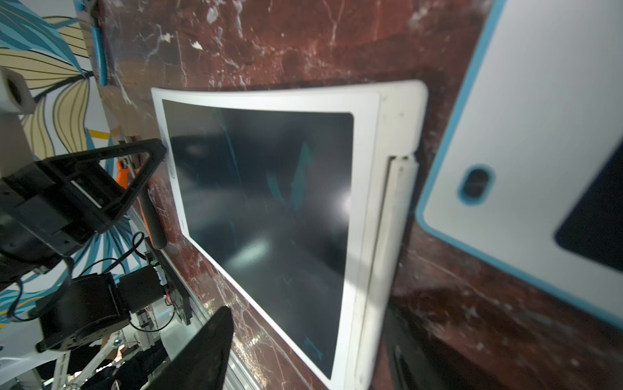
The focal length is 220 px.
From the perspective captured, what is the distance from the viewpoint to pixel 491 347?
0.074m

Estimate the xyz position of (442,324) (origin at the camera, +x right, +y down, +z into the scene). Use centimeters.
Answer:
(4.8, 4.5, 8.3)

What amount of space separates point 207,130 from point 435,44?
0.146 meters

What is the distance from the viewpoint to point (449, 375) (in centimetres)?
6.2

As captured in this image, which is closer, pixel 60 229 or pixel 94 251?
pixel 60 229

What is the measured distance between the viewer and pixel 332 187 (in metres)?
0.094

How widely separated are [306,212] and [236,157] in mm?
62

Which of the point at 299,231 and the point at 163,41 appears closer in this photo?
the point at 299,231

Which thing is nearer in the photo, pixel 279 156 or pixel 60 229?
pixel 279 156

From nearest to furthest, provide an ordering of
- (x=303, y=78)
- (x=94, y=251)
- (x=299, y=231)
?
(x=303, y=78)
(x=299, y=231)
(x=94, y=251)

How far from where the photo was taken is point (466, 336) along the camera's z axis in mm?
79

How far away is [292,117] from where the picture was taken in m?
0.099

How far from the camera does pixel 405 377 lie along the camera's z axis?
8.1cm

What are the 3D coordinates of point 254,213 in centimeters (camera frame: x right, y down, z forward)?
(-3.8, 1.1, 14.4)

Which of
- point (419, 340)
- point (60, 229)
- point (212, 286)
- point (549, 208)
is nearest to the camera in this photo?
point (549, 208)

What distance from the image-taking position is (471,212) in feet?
0.206

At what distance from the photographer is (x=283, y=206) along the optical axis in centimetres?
12.0

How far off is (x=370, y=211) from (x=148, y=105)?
28.3cm

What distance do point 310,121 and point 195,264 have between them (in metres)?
0.270

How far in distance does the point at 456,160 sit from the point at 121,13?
13.36 inches

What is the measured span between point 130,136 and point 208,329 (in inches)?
14.59

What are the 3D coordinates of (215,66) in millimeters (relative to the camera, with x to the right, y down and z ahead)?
(-61, -76, 136)

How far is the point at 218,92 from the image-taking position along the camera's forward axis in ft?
0.462
